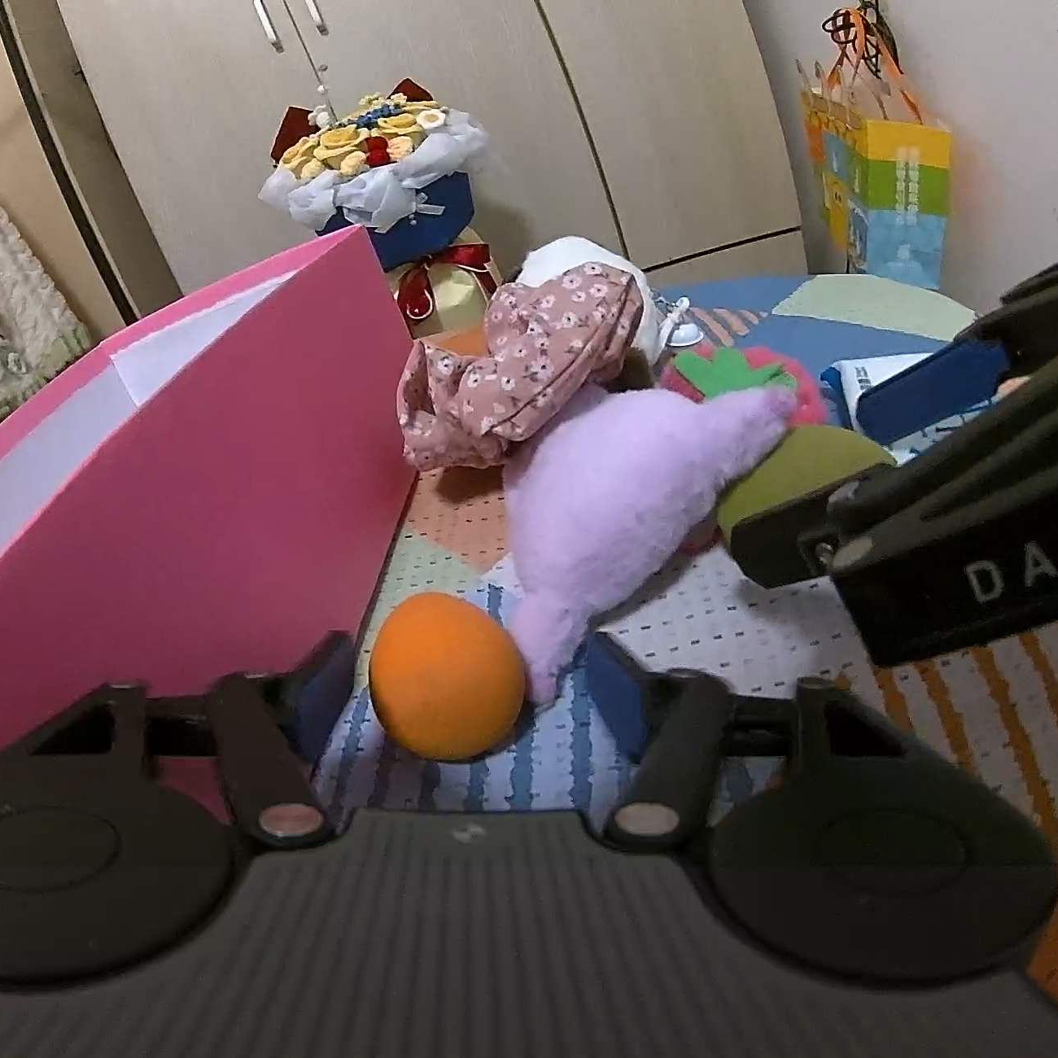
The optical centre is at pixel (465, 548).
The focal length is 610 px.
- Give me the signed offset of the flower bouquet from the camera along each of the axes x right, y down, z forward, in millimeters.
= -76, -358, 576
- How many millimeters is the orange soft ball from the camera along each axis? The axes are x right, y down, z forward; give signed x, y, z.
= -4, 41, 141
